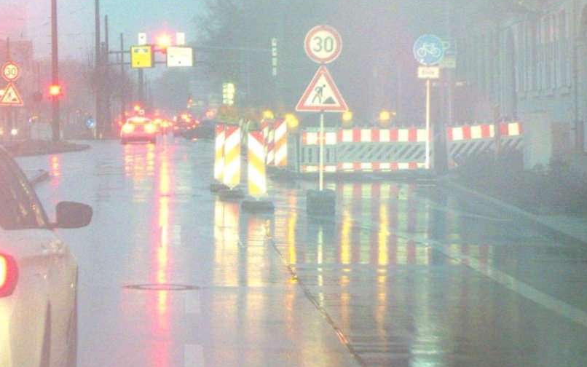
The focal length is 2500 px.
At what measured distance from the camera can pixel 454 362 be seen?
49222mm

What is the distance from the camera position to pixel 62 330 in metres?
10.7

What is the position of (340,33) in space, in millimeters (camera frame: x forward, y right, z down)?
(39702, 745, -2361)

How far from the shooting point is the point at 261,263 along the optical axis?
147ft

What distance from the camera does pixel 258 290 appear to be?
44774mm

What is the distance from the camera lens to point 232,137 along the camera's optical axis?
155 ft

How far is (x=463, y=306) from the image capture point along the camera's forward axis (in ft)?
162

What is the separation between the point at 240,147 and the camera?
4742 centimetres

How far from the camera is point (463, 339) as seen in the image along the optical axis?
49.3 m

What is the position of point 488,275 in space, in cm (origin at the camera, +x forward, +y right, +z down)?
(4901, 380, 179)

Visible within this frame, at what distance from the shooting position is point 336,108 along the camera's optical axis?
161 feet
